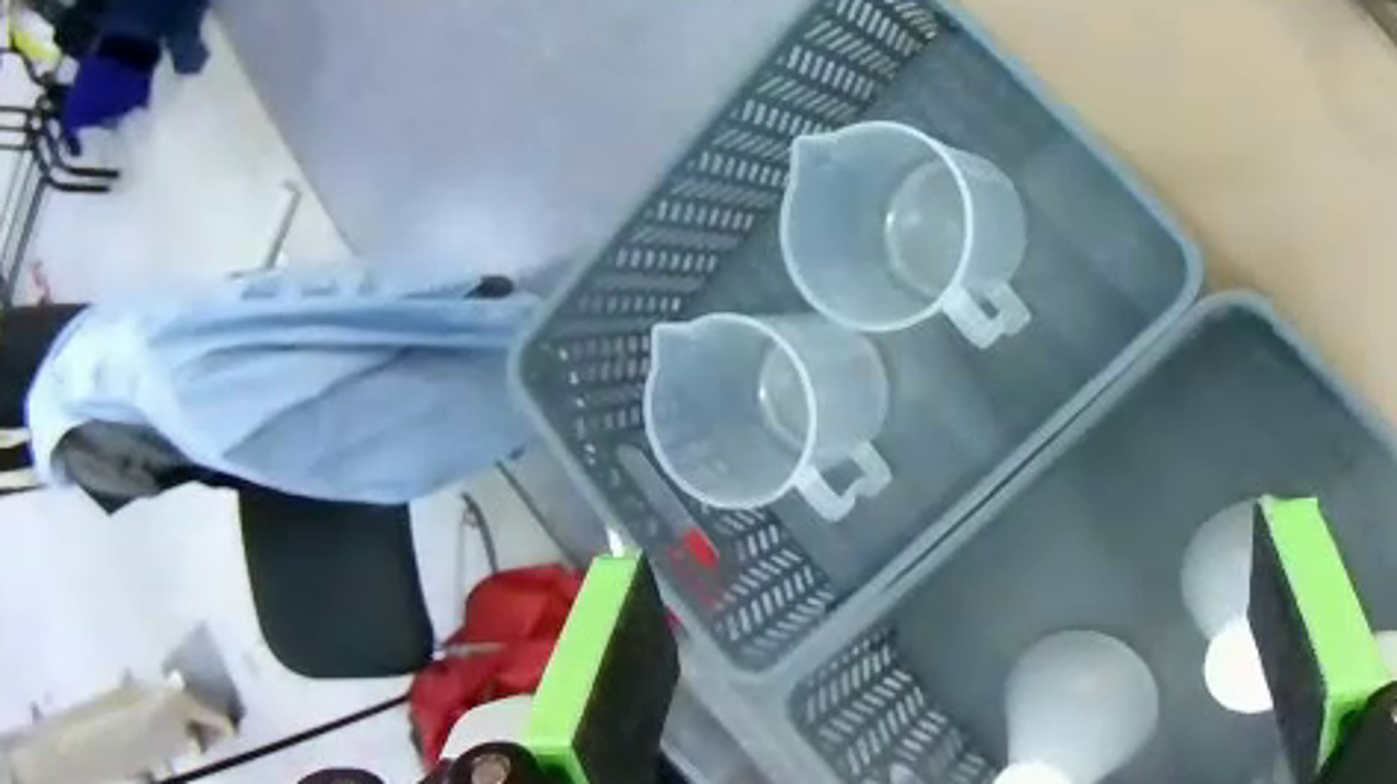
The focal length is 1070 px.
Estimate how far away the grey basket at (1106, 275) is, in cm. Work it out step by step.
Real span: about 32.1 cm
Edges: (631, 536), (1050, 100)
Apparent span = sqrt((1050 - 631)^2 + (536 - 100)^2) = 605 px
Distance from the camera = focal length * real span / apparent span = 1070 * 32.1 / 605 = 56.8 cm
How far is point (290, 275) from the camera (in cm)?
136.7
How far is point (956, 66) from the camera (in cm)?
58.9
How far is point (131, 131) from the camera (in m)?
2.42
